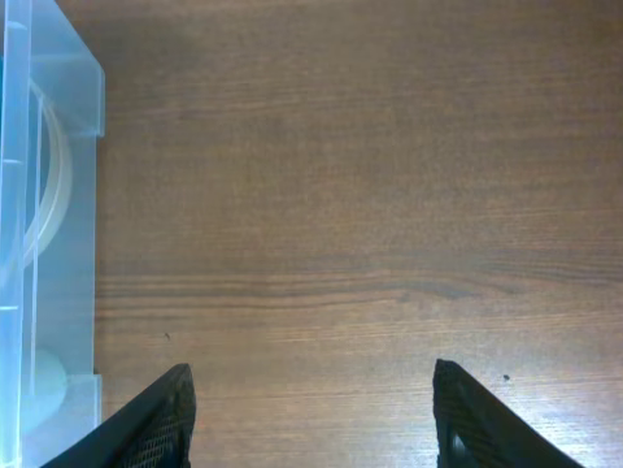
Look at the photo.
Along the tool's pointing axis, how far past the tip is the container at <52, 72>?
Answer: 9.2 inches
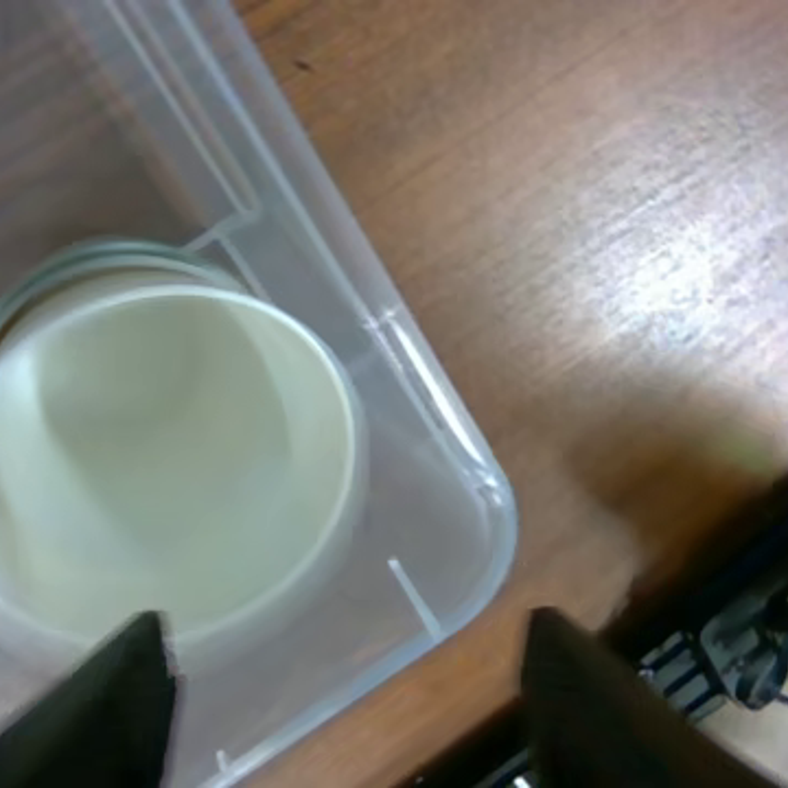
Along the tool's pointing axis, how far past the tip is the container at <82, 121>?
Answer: 7.0 inches
